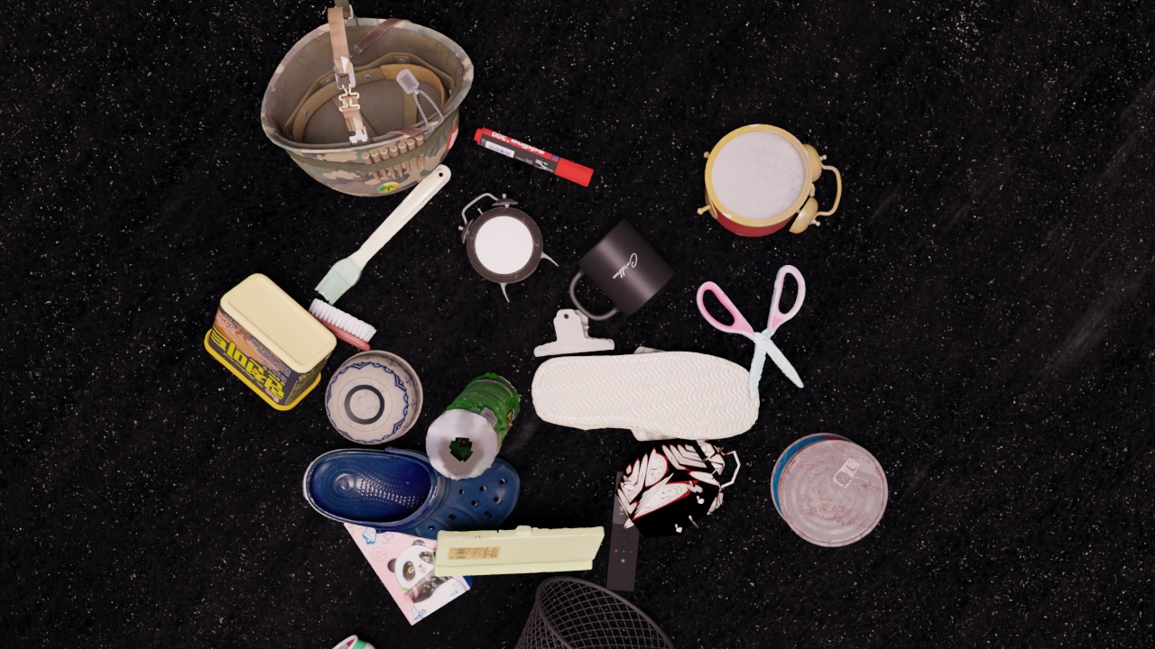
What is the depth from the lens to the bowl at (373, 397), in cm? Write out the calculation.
Opposite edges: (324, 399), (423, 399)
Physical size across the line of sight ≈ 11.7 cm
Size in the image = 423 − 324 = 99 px
Focal length ≈ 830 px
Depth = focal length × physical size ÷ size in the image = 830 × 11.7 ÷ 99 = 98.1 cm
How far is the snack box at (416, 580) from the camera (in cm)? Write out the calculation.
Opposite edges: (345, 523), (413, 624)
Physical size across the line of sight ≈ 15.0 cm
Size in the image = √((413 − 345)² + (624 − 523)²) = 122 px
Depth = focal length × physical size ÷ size in the image = 830 × 15.0 ÷ 122 = 102.0 cm
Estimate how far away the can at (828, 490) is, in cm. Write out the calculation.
Opposite edges: (770, 490), (888, 490)
Physical size across the line of sight ≈ 14.4 cm
Size in the image = 888 − 770 = 118 px
Depth = focal length × physical size ÷ size in the image = 830 × 14.4 ÷ 118 = 101.3 cm
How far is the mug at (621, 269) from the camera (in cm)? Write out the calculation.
Opposite edges: (579, 311), (651, 245)
Physical size across the line of sight ≈ 11.4 cm
Size in the image = √((651 − 579)² + (311 − 245)²) = 98 px
Depth = focal length × physical size ÷ size in the image = 830 × 11.4 ÷ 98 = 96.6 cm
